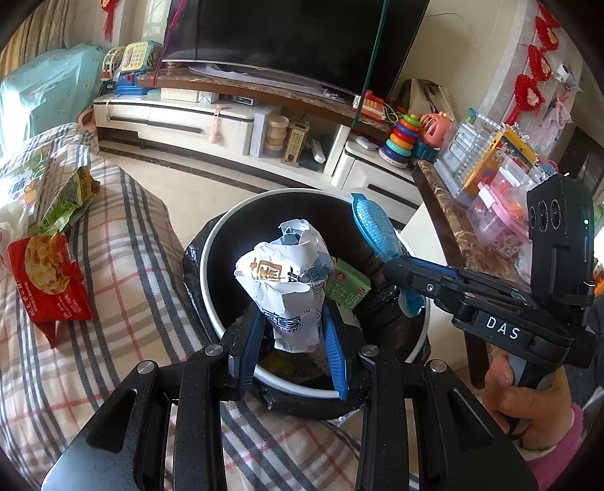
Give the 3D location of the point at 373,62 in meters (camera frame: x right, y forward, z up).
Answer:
(0.326, 0.653, 0.726)

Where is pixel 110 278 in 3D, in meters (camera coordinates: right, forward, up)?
(-0.145, 0.146, -0.024)

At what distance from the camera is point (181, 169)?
102.7 centimetres

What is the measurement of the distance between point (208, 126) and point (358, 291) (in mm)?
1002

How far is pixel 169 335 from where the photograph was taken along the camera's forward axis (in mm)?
134

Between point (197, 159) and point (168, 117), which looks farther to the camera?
point (197, 159)

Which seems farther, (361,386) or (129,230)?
(129,230)

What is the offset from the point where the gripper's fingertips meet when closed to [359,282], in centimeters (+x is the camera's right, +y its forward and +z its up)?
(7.8, 12.1, -0.3)

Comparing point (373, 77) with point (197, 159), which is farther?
point (197, 159)

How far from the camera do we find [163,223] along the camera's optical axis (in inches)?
9.21

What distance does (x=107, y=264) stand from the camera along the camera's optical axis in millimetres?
151

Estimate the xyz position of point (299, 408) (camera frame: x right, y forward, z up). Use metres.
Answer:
(0.006, 0.120, -0.099)

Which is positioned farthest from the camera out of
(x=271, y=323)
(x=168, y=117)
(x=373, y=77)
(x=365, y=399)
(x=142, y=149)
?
(x=142, y=149)

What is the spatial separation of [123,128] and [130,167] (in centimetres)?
30.7

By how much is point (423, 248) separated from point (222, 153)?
936 millimetres

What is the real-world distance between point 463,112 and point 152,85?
1.64 m

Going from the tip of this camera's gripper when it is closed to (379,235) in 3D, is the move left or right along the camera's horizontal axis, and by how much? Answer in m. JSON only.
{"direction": "right", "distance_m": 0.064}

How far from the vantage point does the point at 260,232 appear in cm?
23.4

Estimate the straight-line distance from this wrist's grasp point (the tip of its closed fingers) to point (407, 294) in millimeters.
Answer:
88

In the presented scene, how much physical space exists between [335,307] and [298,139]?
1.00 meters

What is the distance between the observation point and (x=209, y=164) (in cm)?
108.6

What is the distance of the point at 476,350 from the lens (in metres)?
0.27

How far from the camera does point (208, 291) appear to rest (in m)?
0.15

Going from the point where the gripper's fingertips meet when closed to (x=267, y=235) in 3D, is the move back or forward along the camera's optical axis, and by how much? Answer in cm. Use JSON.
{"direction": "forward", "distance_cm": 11.1}

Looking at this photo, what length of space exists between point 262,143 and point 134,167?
0.69 meters

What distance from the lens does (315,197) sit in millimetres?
247

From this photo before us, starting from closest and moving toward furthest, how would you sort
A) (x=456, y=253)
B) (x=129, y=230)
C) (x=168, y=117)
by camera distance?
(x=129, y=230)
(x=456, y=253)
(x=168, y=117)
